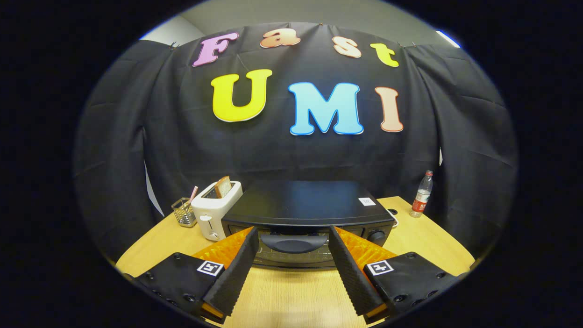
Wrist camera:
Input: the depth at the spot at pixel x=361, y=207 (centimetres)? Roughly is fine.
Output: The camera is 25 centimetres from the spot at pixel x=361, y=207.
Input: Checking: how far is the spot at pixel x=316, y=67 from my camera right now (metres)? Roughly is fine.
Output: I'd estimate 0.63 metres.
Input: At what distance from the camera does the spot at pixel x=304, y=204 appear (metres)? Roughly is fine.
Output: Maybe 0.28 metres.
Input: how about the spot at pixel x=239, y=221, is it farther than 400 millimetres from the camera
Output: Nope
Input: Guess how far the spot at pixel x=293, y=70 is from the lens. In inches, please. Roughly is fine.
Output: The camera is 25 inches from the spot at pixel x=293, y=70.
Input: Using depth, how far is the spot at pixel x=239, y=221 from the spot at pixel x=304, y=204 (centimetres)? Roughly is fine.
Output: About 13 centimetres.
